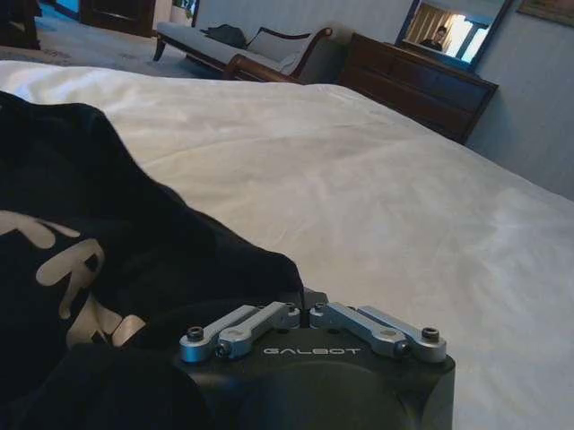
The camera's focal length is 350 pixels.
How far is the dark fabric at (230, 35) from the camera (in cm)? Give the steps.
Real span ≈ 38.9 cm
Edge pixels: (208, 28), (246, 40)
Apparent span = sqrt((246 - 208)^2 + (40 - 28)^2) = 40 px
Distance from the camera = focal length * real span / apparent span = 350 * 38.9 / 40 = 340.4 cm
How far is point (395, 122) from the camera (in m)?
1.184
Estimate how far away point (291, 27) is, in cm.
343.3
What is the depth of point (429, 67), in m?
2.537
